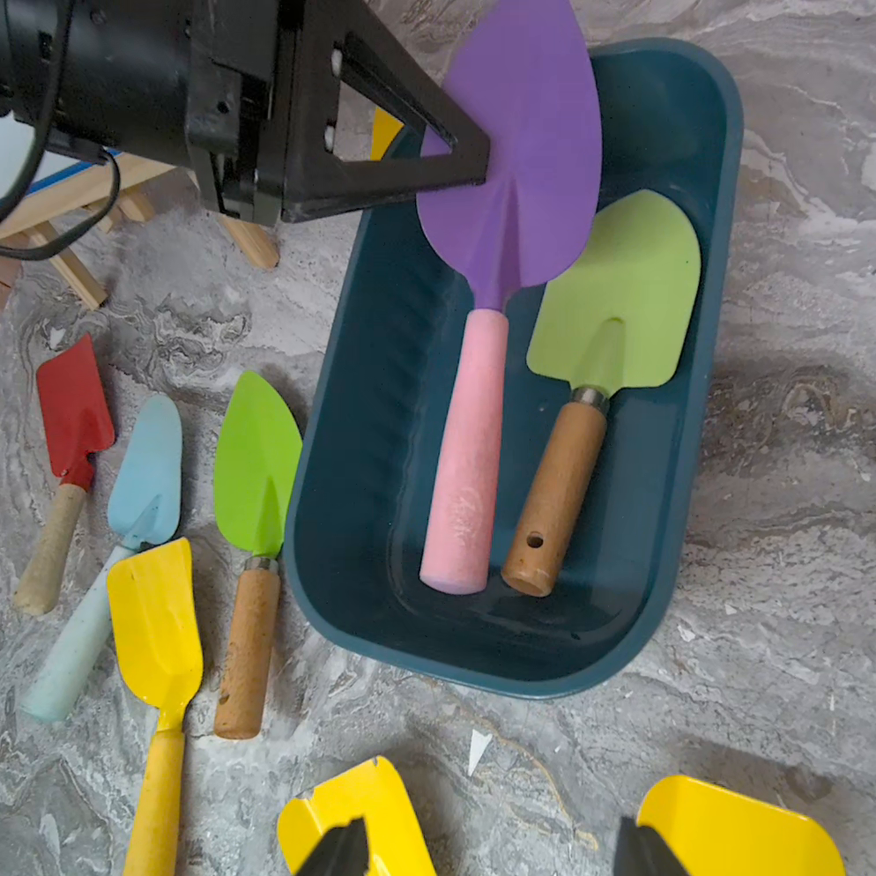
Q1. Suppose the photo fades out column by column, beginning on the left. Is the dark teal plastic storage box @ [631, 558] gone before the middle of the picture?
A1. No

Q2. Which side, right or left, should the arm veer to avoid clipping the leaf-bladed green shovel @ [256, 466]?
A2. Right

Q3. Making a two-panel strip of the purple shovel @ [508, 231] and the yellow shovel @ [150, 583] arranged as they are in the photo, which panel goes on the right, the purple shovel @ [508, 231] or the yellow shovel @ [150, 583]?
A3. The purple shovel

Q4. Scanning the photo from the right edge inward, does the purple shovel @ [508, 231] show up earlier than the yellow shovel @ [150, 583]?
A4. Yes

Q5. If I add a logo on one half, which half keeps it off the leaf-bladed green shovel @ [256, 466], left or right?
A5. Right

